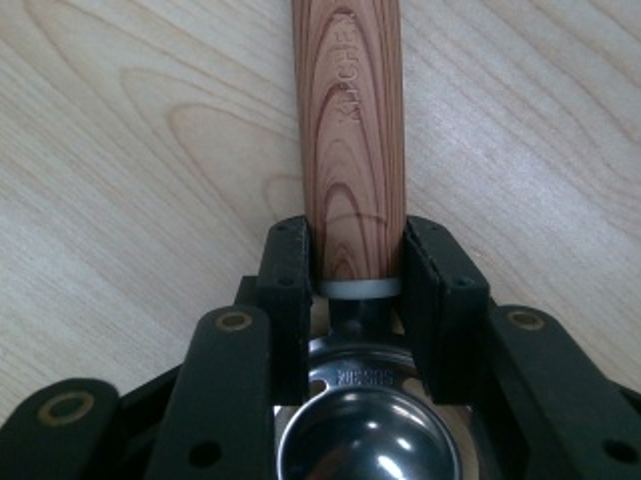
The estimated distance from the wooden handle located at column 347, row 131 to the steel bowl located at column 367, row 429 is 0.058 metres.
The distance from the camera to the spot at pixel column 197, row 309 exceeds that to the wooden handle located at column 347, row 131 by 0.029 metres.
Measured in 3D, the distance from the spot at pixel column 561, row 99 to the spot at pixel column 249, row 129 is 0.077 metres.
